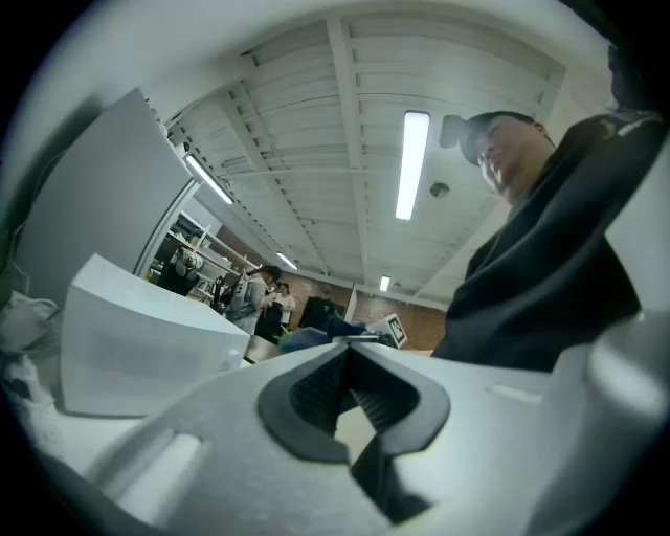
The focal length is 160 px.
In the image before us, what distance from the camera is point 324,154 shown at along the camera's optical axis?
1964mm

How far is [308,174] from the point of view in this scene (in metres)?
2.390

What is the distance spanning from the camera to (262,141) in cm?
196.2

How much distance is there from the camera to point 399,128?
1276mm

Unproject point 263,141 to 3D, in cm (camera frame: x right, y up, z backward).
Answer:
(-117.2, 193.1, -195.3)

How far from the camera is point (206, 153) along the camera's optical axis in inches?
87.86

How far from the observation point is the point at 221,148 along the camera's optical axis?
210.6 cm

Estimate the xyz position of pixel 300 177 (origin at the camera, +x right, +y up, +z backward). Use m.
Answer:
(-0.657, 1.542, -2.508)

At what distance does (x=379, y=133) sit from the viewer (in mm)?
1417

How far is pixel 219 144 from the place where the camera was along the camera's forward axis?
2035mm

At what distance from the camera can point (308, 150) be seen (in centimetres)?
195.6
